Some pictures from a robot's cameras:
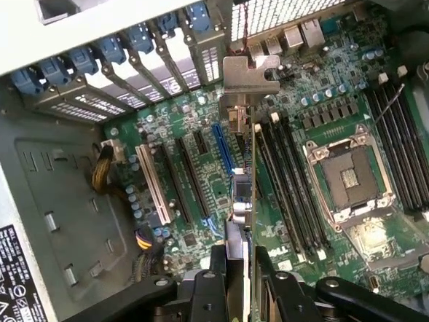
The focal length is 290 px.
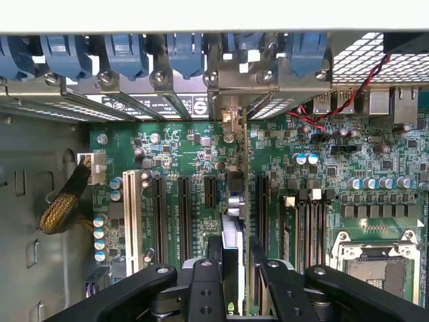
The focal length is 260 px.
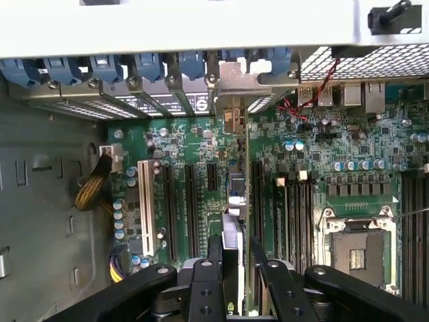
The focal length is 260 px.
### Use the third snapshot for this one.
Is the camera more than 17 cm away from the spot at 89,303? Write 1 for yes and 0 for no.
0

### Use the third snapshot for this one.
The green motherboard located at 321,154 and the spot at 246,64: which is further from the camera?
the green motherboard located at 321,154

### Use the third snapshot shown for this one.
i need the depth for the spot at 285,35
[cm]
9.2 cm

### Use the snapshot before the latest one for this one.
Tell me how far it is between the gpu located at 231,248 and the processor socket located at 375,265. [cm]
15.8 cm

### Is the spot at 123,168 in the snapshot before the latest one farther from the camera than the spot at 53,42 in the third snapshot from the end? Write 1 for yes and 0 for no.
1

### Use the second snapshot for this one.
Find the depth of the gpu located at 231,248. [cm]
12.9 cm

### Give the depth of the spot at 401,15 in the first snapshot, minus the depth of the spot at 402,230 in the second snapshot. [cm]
5.9 cm

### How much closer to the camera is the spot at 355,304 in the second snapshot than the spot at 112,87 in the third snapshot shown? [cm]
5.2 cm

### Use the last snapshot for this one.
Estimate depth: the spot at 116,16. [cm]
9.1 cm

